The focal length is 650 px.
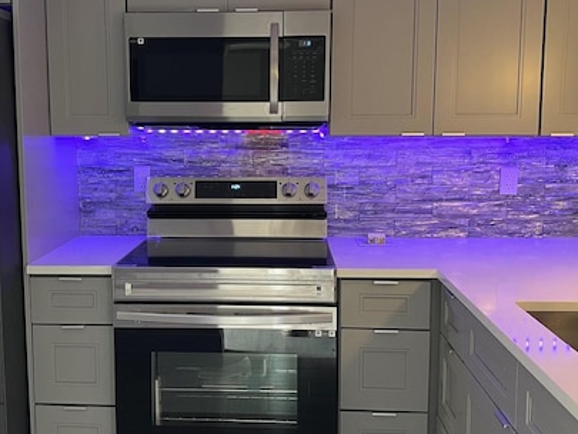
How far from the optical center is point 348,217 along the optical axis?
2903 mm

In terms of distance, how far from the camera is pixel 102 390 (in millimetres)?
2359

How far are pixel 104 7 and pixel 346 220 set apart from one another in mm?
1348

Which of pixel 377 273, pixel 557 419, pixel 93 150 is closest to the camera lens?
pixel 557 419

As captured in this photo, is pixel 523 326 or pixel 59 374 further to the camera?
pixel 59 374

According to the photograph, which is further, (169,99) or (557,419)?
(169,99)

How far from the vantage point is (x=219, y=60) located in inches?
95.8

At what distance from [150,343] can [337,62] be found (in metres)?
1.26

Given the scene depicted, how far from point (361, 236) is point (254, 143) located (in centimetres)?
62

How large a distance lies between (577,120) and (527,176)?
37 centimetres

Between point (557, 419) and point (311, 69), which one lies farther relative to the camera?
point (311, 69)

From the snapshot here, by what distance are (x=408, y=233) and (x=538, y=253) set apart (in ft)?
1.80

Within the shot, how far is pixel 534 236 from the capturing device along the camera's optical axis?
2926 mm

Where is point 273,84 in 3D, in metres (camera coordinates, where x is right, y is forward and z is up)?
(-0.06, 2.44, 0.50)

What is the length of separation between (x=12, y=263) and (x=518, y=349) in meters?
1.64

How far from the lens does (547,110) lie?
257 centimetres

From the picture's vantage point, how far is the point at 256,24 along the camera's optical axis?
7.92ft

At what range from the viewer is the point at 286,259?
2.38 metres

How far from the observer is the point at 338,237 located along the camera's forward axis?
2.89 m

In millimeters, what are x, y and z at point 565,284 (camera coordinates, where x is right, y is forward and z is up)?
(820, 2037, -200)

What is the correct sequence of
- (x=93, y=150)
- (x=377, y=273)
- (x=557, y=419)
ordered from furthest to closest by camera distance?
(x=93, y=150)
(x=377, y=273)
(x=557, y=419)

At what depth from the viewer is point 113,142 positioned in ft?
9.21

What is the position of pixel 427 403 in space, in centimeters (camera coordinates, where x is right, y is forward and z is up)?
(48, 238, -66)
